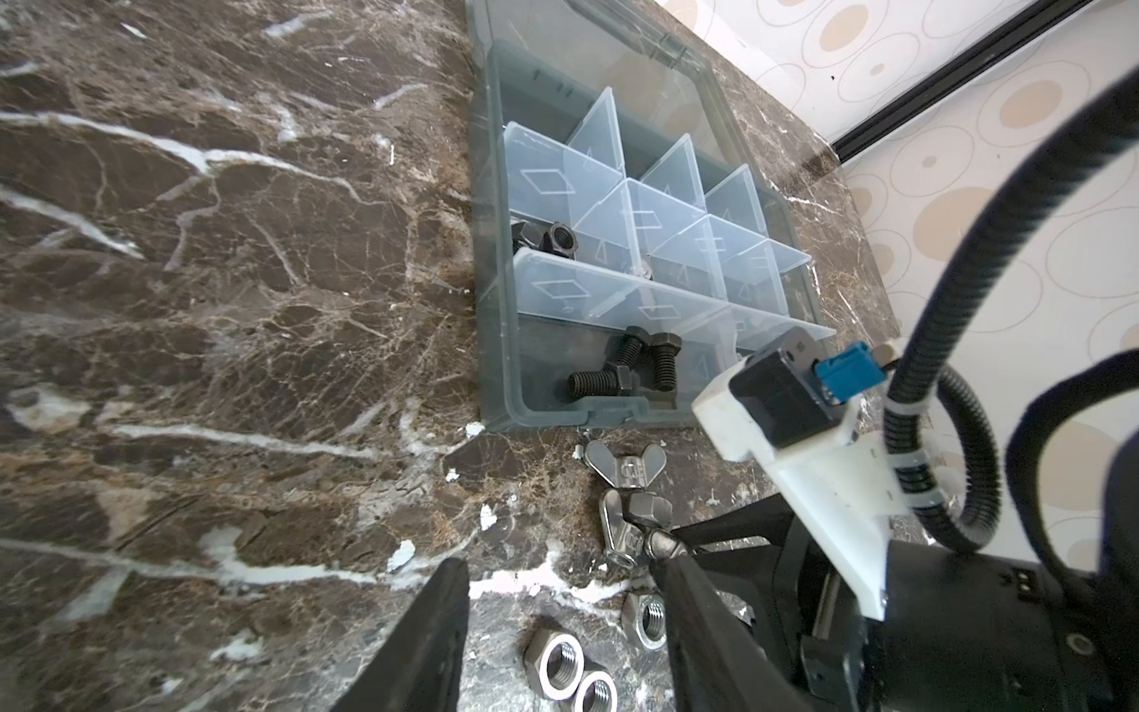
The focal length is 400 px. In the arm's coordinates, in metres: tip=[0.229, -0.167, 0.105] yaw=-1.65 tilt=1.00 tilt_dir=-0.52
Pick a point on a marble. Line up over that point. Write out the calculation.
Marble: pixel (251, 466)
Going straight down, the gripper lands at: (432, 566)
Error right in the picture ≈ -0.071 m
Error up in the picture ≈ 0.033 m
Picture right, in the arm's axes = (cos(yaw), sin(yaw)) = (cos(-1.65), sin(-1.65)) = (-0.079, -0.997)
Picture up, in the arm's axes = (-sin(yaw), cos(yaw)) = (0.997, -0.079)
Move = error right × picture right + error up × picture up = -0.071 × (-0.079, -0.997) + 0.033 × (0.997, -0.079) = (0.039, 0.068) m
New position = tip + move = (0.229, -0.167) + (0.039, 0.068) = (0.268, -0.099) m
Length of the move = √(0.039² + 0.068²) = 0.078 m
Lined up already (within 0.02 m)? 0.078 ≥ 0.02, so no
